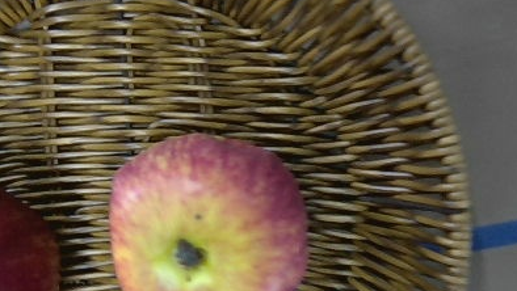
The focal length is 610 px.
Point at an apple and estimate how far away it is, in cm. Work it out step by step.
Position in the image: (209, 213)
Edge pixels: (110, 235), (306, 235)
Apparent size = 306 - 110 = 196 px
Physical size ≈ 7.0 cm
Depth = focal length * physical size / apparent size = 610 * 7.0 / 196 = 21.8 cm
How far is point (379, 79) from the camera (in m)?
0.231
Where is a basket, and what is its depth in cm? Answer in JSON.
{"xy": [51, 25], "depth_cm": 25.1}
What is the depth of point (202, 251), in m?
0.207
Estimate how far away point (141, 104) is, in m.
0.257
